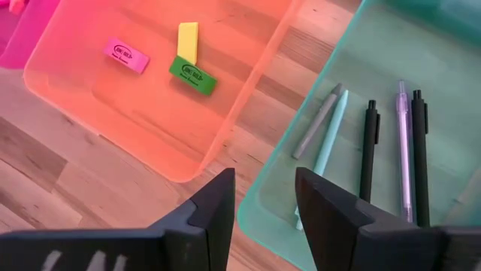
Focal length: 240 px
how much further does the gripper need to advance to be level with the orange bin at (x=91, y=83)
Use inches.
Around 7.4 inches

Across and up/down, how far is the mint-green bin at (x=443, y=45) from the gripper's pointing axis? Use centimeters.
Right by 18.4 centimeters, up by 5.6 centimeters

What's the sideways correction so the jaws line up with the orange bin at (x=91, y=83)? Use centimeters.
Left by 19.1 centimeters

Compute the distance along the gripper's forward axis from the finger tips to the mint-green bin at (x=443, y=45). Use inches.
Around 6.2 inches

